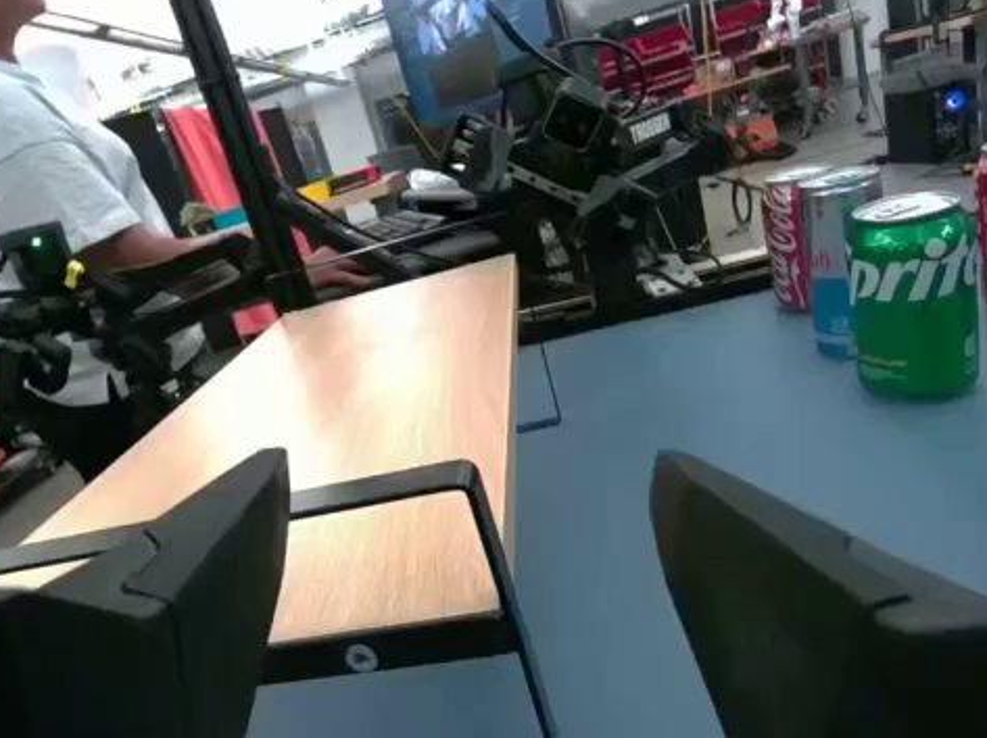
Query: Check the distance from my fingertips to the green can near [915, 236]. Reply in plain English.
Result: The straight-line distance between the gripper tips and the green can near [915, 236] is 412 millimeters.
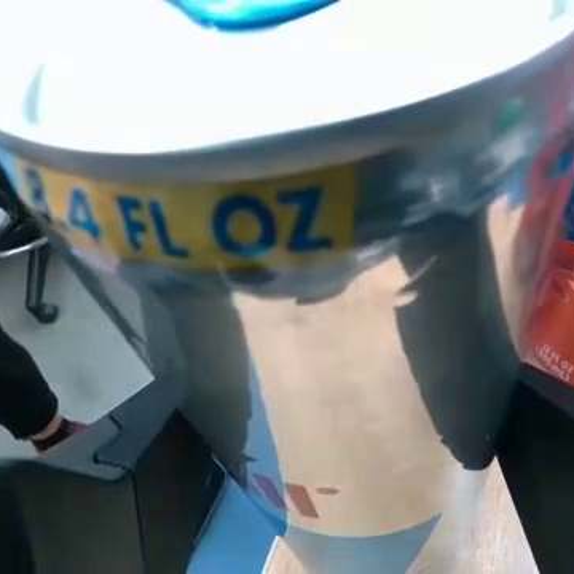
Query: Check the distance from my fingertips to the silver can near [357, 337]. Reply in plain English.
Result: The straight-line distance between the gripper tips and the silver can near [357, 337] is 50 millimeters.
